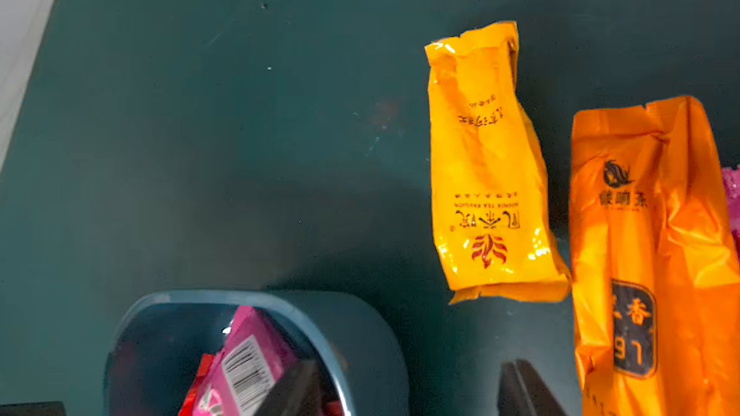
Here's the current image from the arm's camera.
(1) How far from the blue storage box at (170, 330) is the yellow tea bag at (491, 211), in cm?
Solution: 18.8 centimetres
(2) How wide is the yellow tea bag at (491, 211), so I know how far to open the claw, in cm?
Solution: 4.7 centimetres
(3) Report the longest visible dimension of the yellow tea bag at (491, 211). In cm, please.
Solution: 10.6 centimetres
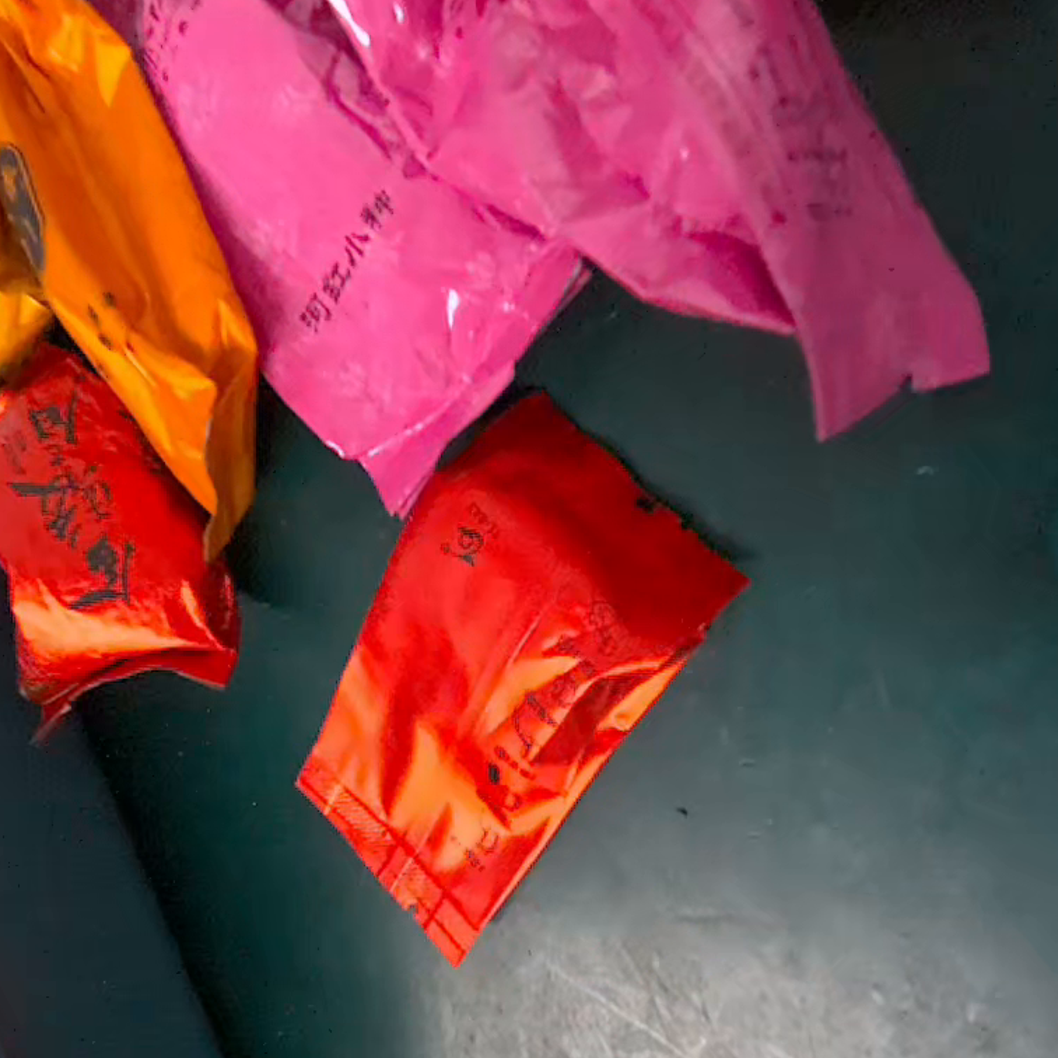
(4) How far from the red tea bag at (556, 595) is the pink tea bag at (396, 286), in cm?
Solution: 6.0 centimetres
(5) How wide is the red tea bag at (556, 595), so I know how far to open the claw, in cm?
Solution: 5.5 centimetres
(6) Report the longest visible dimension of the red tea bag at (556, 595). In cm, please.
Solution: 9.6 centimetres
